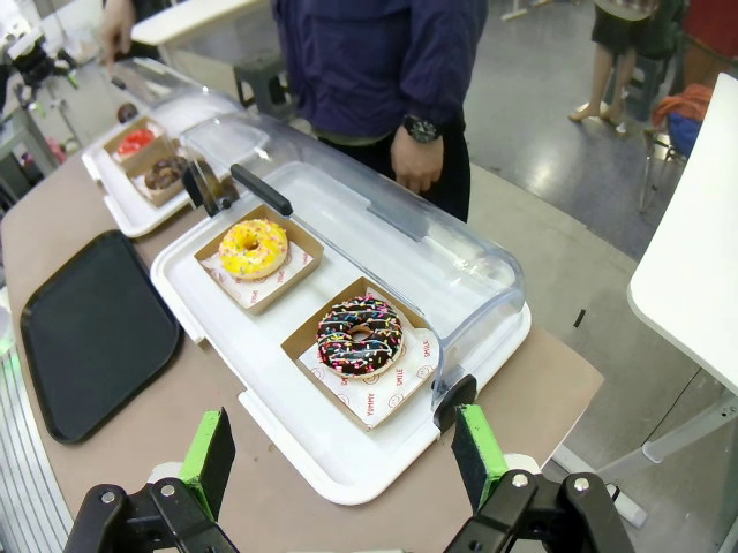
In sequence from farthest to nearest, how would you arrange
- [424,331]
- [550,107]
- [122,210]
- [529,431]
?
[550,107], [122,210], [424,331], [529,431]

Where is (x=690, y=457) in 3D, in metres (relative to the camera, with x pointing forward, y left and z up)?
(1.018, -1.077, -0.582)

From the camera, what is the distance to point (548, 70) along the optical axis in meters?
2.454

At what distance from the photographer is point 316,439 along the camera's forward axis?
412 mm

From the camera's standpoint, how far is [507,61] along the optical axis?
257.1 cm

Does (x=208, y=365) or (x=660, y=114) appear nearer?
(x=208, y=365)

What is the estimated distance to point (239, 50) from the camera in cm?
323.5

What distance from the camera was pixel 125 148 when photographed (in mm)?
774

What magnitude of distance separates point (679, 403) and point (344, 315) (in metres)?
1.340

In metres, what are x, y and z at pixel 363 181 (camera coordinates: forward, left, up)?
(0.401, 0.006, 0.101)

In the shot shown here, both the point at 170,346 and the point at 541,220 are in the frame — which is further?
the point at 541,220

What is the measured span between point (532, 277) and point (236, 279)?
1.280m

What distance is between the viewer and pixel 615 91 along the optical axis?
1839 mm

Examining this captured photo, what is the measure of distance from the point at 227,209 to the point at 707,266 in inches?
29.10

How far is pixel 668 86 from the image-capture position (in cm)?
174.4

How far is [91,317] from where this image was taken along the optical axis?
1.808 ft

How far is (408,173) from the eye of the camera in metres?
0.591

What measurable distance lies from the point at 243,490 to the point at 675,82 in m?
2.236

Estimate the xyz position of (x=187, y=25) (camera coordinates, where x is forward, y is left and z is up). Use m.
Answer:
(1.378, 0.754, 1.072)

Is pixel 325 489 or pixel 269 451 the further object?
pixel 269 451

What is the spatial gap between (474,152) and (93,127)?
2.545 meters

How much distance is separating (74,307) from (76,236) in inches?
7.45

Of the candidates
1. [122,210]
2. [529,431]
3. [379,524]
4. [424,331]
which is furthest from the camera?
[122,210]
